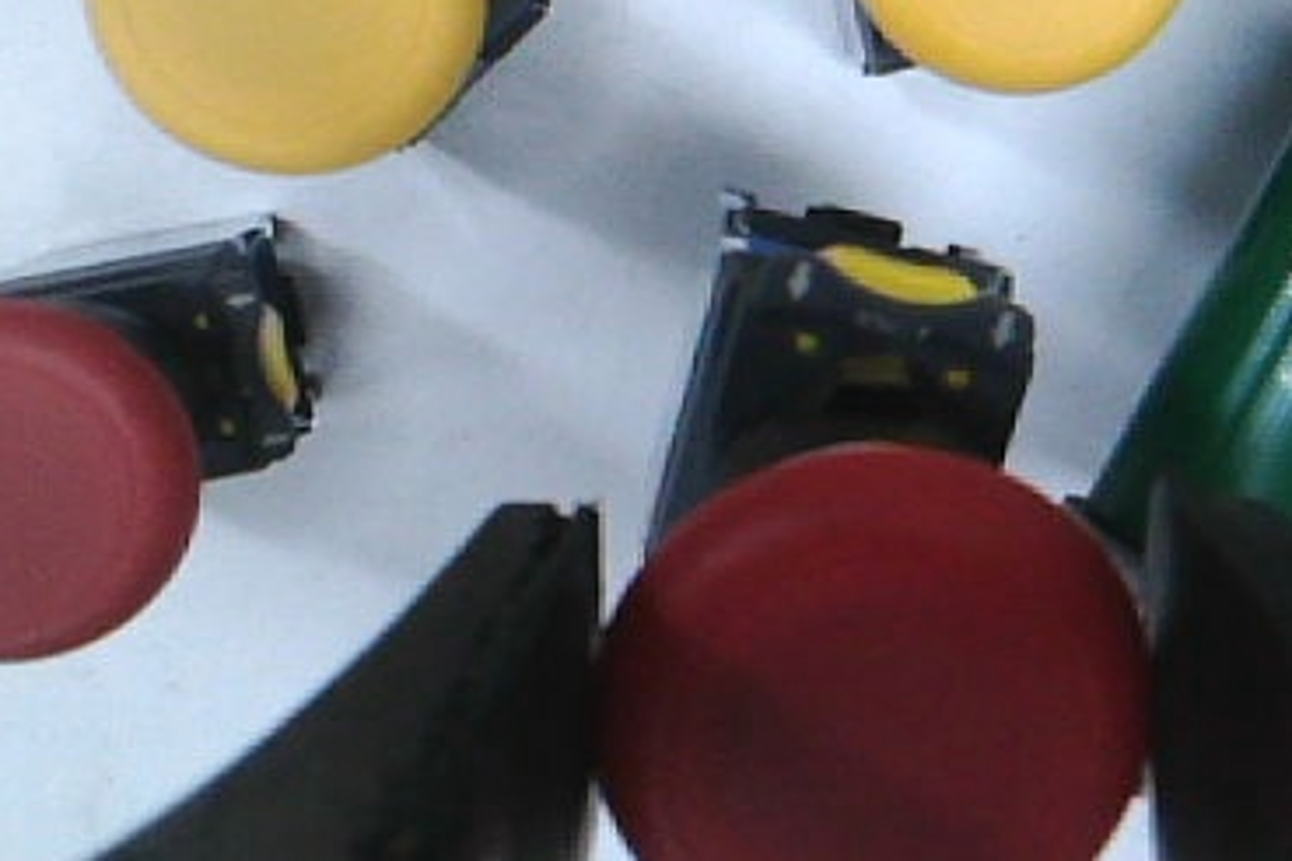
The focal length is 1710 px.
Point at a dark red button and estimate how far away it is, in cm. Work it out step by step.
Position in the image: (877, 659)
Endpoints: (603, 707), (1143, 707)
Size in pixels = 1143 - 603 = 540 px
Actual size ~ 3.7 cm
Distance from the camera = focal length * actual size / size in pixels = 1710 * 3.7 / 540 = 11.7 cm
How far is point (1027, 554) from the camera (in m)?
0.118
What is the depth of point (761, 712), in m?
0.115
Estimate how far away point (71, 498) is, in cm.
17.5
